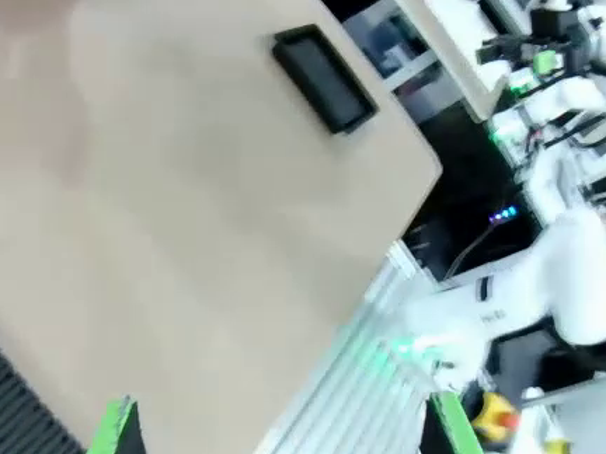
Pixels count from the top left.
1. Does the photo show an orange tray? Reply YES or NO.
NO.
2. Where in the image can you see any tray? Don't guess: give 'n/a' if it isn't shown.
<324, 77>
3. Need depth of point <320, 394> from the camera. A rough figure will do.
I'd estimate 74 cm.
